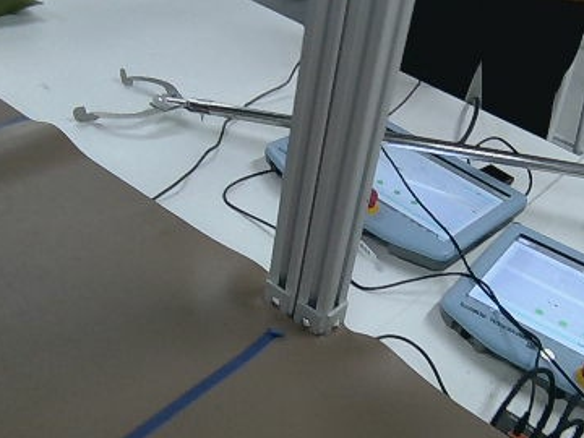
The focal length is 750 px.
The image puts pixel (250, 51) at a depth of 130.6 centimetres.
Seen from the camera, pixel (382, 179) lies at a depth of 96.8 centimetres.
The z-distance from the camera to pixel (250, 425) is 53.5 centimetres.
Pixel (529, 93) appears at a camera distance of 157.2 centimetres.
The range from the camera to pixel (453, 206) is 94.2 centimetres.
